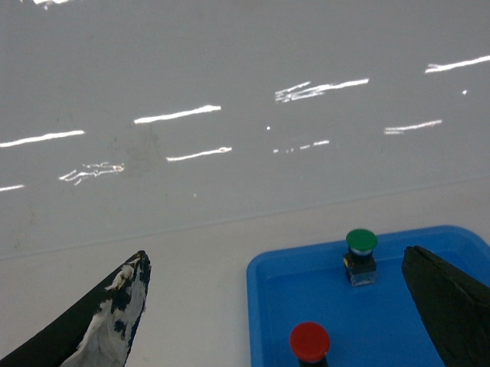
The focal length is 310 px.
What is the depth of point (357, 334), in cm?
36.2
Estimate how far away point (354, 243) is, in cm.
38.7
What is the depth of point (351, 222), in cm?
53.8
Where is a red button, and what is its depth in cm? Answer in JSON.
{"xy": [310, 340], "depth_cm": 29.4}
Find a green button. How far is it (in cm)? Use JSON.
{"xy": [360, 240], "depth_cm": 38.9}
